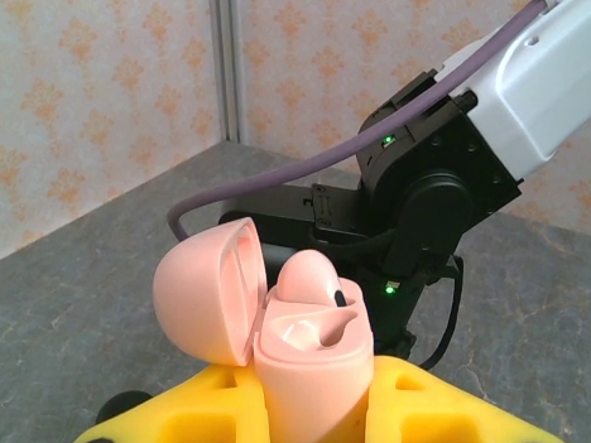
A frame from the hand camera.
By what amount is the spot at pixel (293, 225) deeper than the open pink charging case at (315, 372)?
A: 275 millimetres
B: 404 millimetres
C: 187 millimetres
C
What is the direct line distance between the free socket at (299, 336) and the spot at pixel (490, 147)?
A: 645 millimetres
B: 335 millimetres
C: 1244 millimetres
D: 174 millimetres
D
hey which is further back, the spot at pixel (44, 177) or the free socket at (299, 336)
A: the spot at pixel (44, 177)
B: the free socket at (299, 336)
A
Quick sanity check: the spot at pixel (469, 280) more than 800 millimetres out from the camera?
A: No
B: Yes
A
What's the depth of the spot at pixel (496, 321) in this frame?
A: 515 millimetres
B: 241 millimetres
A
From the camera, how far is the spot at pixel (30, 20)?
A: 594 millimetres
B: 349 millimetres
A
